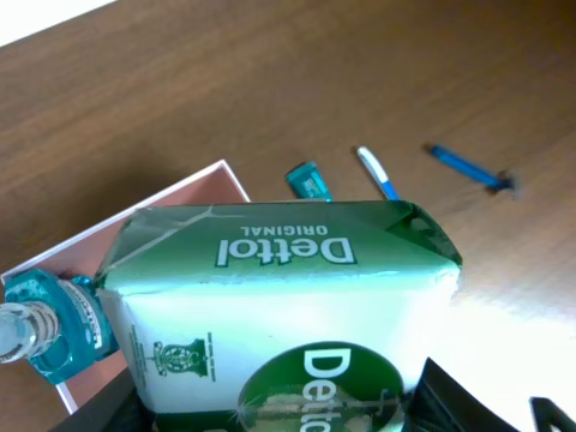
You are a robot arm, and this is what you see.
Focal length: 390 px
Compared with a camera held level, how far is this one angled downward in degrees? 74
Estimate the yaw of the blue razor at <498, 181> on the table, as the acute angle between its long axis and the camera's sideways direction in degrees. 17
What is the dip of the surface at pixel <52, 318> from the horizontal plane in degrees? 90
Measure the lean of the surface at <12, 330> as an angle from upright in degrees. 89
